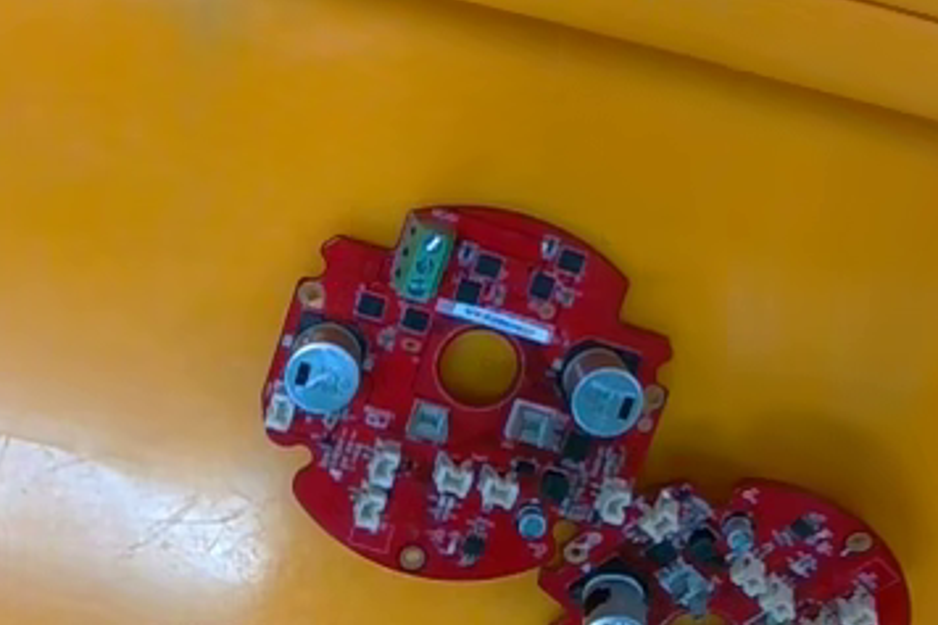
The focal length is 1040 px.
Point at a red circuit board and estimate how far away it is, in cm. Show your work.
Pixel: (509, 476)
Edges: (280, 333), (643, 454)
Size in pixels = √((643 - 280)² + (454 - 333)²) = 383 px
True size ≈ 9.1 cm
Distance from the camera = focal length · true size / size in pixels = 1040 · 9.1 / 383 = 24.7 cm
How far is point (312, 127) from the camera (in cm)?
23.2
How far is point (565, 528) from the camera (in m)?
0.26
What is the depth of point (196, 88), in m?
0.23
